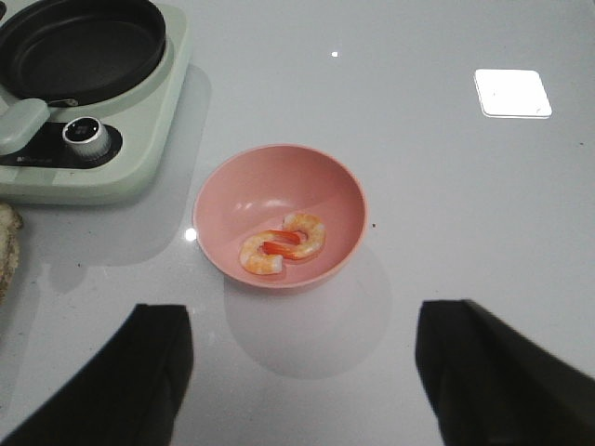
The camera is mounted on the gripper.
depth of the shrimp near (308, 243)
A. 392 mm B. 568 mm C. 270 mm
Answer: A.
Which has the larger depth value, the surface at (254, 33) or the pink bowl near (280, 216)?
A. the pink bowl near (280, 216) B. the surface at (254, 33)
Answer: B.
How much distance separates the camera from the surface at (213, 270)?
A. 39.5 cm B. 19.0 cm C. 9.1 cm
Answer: A.
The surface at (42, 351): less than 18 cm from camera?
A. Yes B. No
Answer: B.
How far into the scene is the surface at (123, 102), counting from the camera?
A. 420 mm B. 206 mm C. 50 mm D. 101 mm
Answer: A.
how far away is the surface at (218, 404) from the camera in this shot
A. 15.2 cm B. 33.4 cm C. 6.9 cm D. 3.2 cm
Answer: B.
